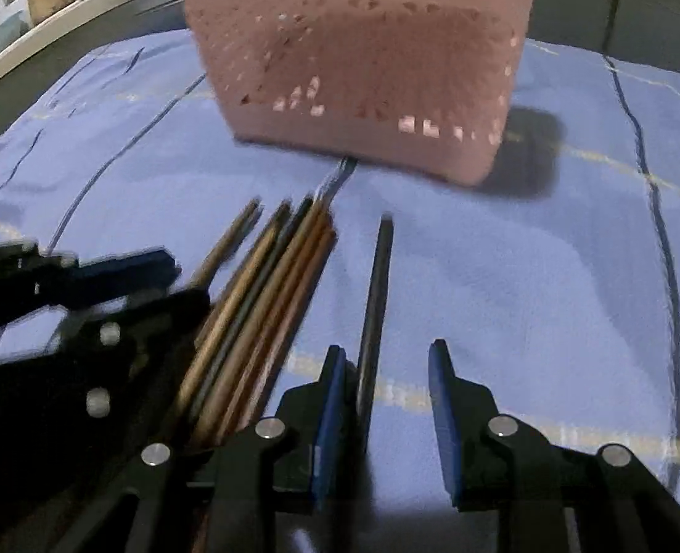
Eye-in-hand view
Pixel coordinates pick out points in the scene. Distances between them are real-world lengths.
The vector from the point at (650, 313) to the point at (635, 465) has a length of 3.5 in.
The camera is separated from the point at (553, 247) by 5.5 in.
Along the camera's viewing axis, the point at (635, 465) is 2.2 in out.
